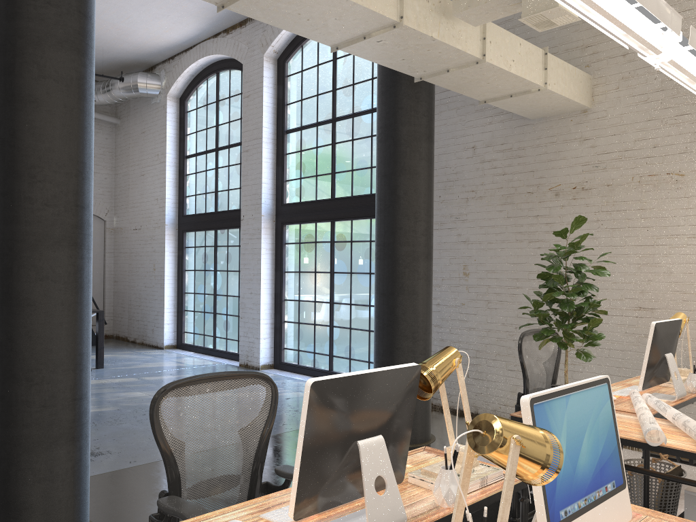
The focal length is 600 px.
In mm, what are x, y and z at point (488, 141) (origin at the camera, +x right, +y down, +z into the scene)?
(1449, -1335, 6223)

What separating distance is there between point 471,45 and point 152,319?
909 cm

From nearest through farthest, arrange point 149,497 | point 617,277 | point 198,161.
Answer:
1. point 149,497
2. point 617,277
3. point 198,161

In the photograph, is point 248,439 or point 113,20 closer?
point 248,439

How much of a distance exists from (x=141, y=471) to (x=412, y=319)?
2.47 m

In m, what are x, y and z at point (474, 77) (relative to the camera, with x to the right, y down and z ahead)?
(0.96, -1.47, 4.60)

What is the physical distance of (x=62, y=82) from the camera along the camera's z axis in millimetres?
3179

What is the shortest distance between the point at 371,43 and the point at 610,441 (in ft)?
9.91

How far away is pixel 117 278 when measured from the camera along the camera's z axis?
12707 millimetres

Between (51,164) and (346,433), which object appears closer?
(346,433)

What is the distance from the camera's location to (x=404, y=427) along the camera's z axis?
6.48 ft

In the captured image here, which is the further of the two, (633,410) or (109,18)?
(109,18)

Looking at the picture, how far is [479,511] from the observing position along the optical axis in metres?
3.81

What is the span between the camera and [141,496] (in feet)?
13.1

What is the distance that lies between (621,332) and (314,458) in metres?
4.31

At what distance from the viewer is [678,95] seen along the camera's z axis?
4.93 m

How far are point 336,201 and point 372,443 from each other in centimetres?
659

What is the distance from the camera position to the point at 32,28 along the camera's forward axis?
122 inches

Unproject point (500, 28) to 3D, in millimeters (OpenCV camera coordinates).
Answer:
(1110, -1761, 4383)

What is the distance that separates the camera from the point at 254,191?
30.1 ft

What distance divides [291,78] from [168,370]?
474 centimetres

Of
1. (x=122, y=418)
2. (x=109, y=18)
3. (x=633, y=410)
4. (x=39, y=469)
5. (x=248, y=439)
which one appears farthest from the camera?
(x=109, y=18)

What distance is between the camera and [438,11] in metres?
3.87
